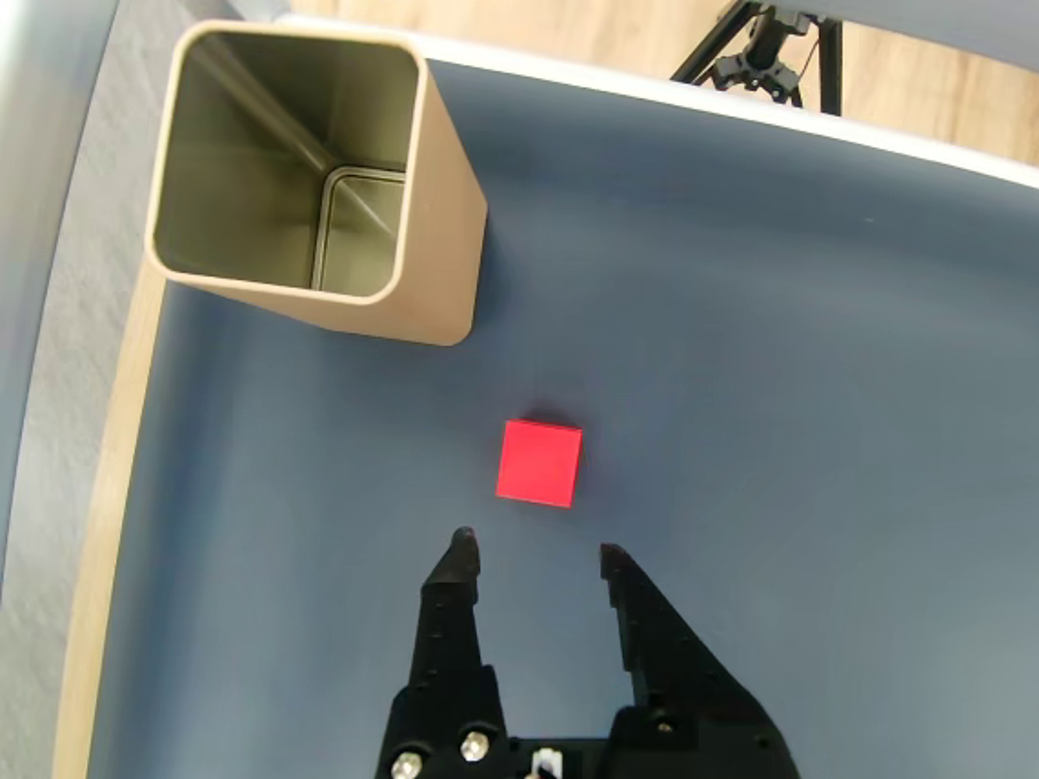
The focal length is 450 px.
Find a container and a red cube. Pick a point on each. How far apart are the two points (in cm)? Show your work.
Container: pixel (317, 199), depth ~ 18.5 cm
Red cube: pixel (555, 445), depth ~ 16.9 cm
Difference in the image plane ~ 14.2 cm
Depth difference = 18.5 - 16.9 = 1.6 cm
Distance = sqrt(difference in the image plane**2 + depth difference**2) = sqrt(14.2**2 + 1.6**2) = 14.3 cm
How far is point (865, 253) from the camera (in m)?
0.191
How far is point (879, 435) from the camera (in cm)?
19.8
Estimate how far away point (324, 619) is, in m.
0.210
